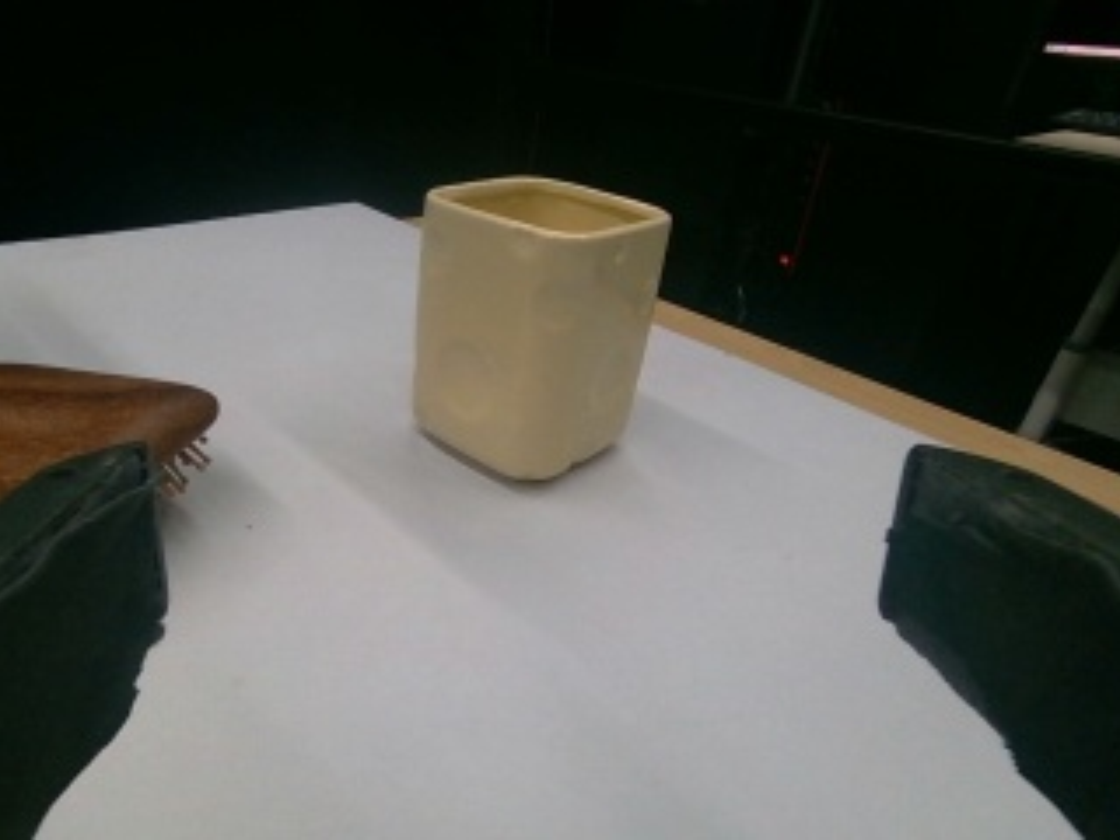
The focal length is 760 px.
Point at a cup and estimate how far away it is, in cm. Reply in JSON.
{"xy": [537, 323], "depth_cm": 28.0}
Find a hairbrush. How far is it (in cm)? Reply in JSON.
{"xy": [12, 428], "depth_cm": 24.1}
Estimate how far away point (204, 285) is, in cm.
49.5
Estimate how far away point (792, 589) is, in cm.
27.6
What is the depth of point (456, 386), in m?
0.316
